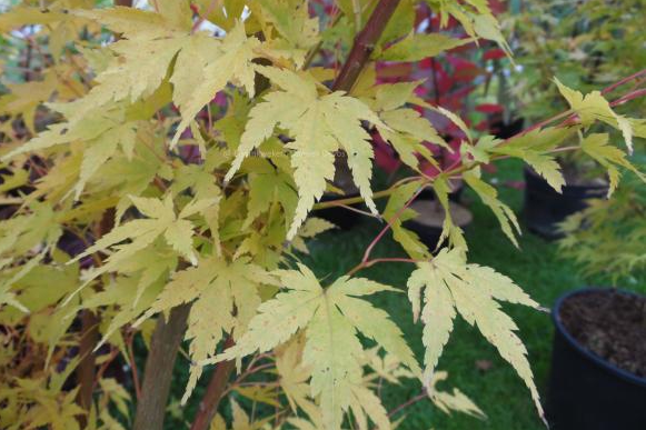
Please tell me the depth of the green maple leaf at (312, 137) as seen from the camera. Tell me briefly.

0.255 m from the camera.

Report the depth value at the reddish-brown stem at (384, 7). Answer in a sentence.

The reddish-brown stem at (384, 7) sits about 0.289 m away.

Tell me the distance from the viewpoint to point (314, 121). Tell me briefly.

0.259 m, roughly.

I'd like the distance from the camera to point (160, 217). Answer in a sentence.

It's 0.278 m away.

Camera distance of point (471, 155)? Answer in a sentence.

It's roughly 0.282 m from the lens.

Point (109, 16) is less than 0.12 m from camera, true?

no

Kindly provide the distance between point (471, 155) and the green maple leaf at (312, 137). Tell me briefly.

Somewhere around 0.073 m.

